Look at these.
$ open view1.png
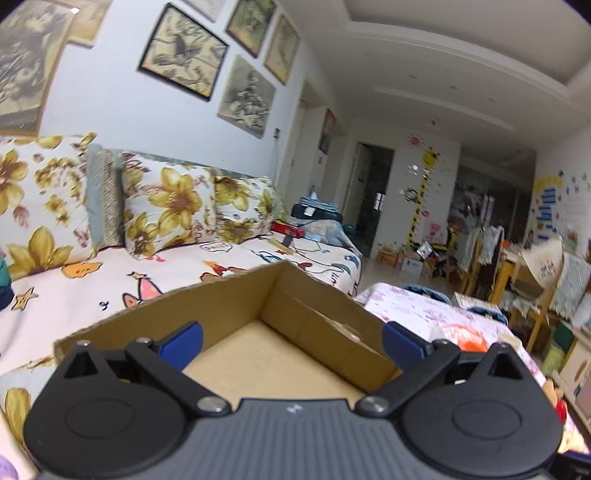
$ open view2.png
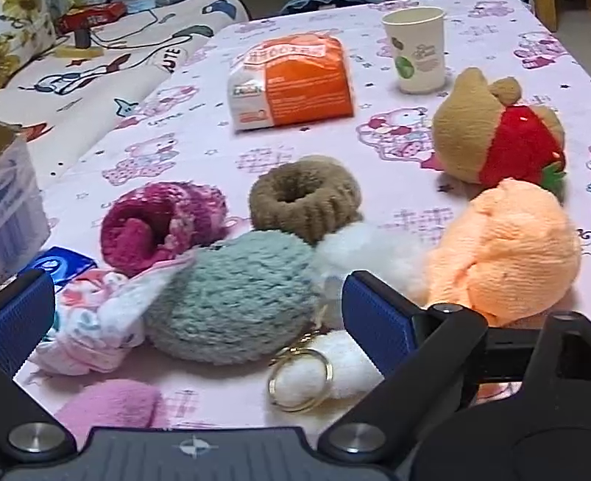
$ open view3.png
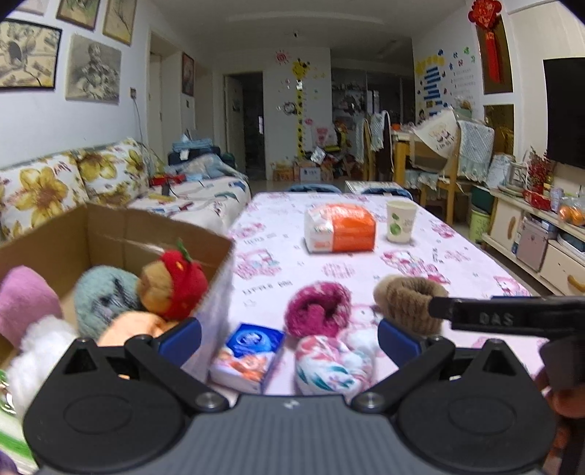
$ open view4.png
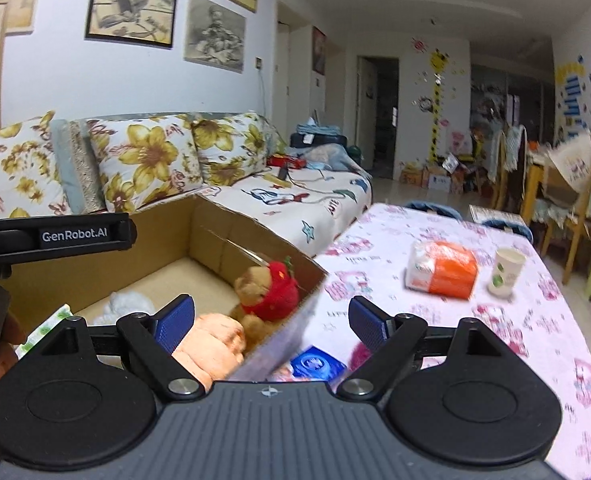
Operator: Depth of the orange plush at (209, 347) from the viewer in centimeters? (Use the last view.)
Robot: 22.5 centimeters
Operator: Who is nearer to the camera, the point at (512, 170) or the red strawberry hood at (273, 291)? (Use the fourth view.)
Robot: The red strawberry hood at (273, 291)
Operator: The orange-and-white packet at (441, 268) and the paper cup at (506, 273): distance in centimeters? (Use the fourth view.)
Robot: 13.8 centimeters
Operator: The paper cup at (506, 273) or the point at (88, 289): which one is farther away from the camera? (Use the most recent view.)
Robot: The paper cup at (506, 273)
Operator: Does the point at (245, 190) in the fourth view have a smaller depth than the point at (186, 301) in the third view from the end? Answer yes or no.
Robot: No
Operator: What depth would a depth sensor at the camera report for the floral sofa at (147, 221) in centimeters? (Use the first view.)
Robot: 84.8 centimeters
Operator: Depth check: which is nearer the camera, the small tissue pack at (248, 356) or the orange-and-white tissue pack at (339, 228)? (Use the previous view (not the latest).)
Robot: The small tissue pack
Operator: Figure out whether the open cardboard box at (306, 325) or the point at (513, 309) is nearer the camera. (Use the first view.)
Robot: The open cardboard box at (306, 325)
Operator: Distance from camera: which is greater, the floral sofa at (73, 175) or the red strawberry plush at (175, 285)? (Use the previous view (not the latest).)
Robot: The floral sofa
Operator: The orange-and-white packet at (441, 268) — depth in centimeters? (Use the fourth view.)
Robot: 44.4 centimeters
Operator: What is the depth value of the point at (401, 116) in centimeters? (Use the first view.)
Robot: 332.7 centimeters
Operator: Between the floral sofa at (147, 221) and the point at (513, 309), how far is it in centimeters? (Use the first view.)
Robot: 249.2 centimeters
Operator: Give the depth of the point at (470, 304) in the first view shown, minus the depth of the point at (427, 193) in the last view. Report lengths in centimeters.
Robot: -248.9 centimeters
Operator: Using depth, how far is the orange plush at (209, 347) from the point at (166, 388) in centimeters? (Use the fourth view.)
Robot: 18.5 centimeters
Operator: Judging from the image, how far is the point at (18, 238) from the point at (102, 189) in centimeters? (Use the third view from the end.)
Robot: 15.2 centimeters
